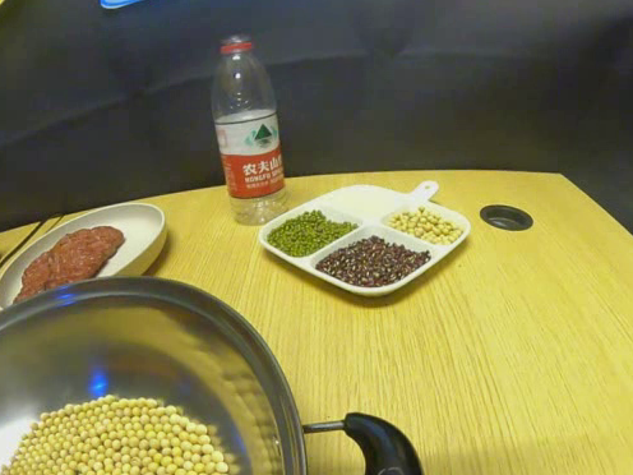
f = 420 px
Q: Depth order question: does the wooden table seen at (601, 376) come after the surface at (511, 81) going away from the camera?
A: nope
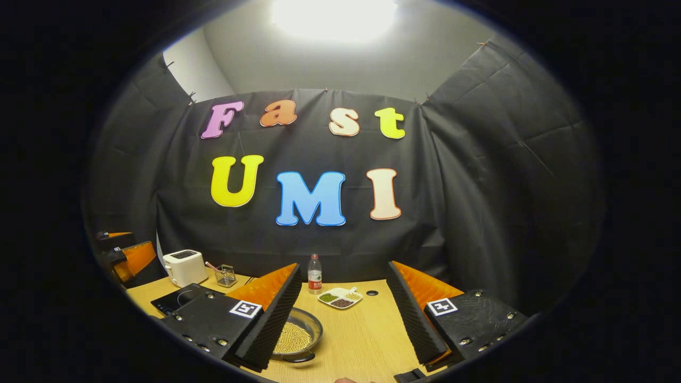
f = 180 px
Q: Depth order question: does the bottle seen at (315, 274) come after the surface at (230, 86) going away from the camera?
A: nope
